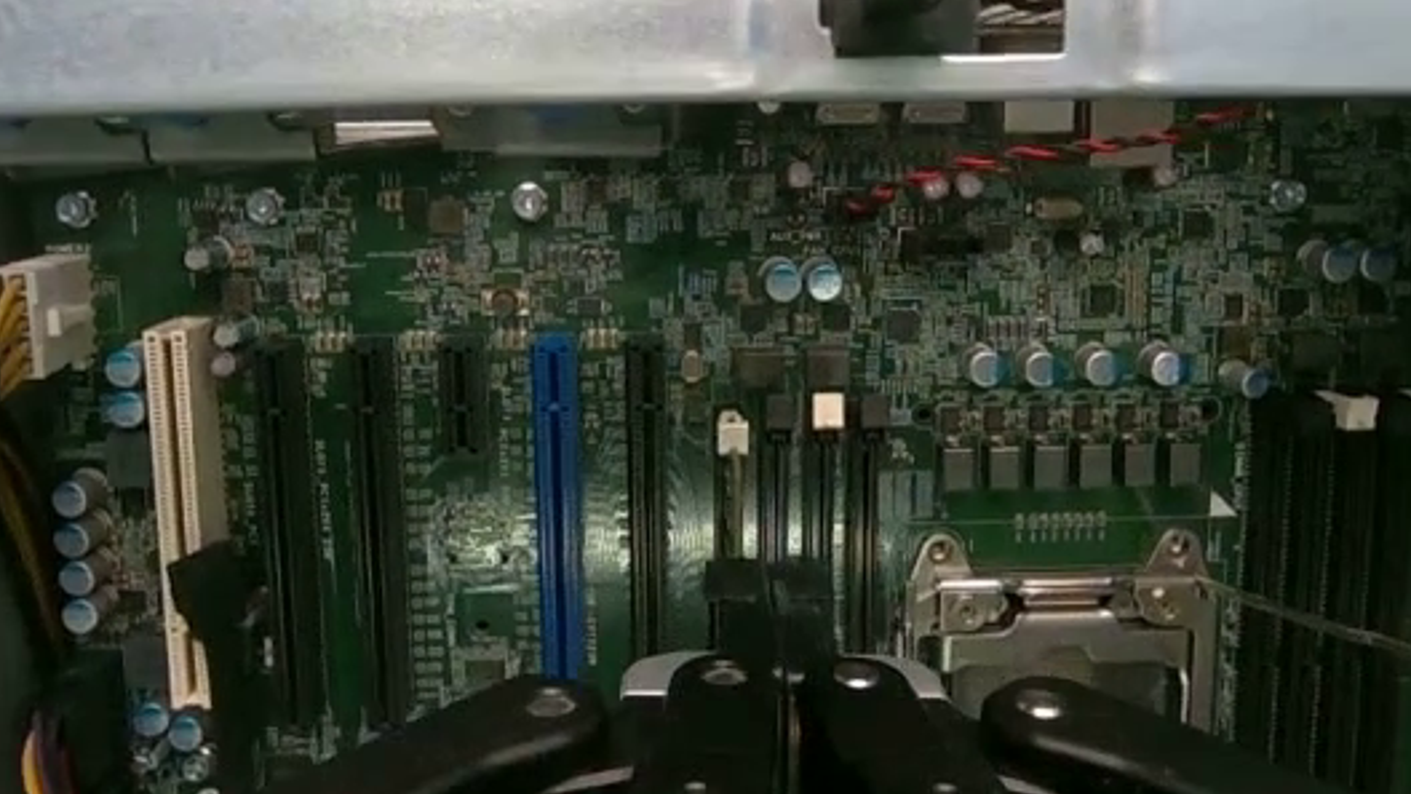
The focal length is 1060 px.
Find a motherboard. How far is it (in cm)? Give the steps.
Location: (477, 397)
Opposite edges: (69, 483), (1279, 394)
Span in pixels = sqrt((1279 - 69)**2 + (483 - 394)**2) = 1213 px
Real span ~ 27.4 cm
Depth = focal length * real span / span in pixels = 1060 * 27.4 / 1213 = 23.9 cm
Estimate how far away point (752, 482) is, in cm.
23.9
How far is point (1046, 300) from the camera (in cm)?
23.9
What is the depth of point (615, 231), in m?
0.235
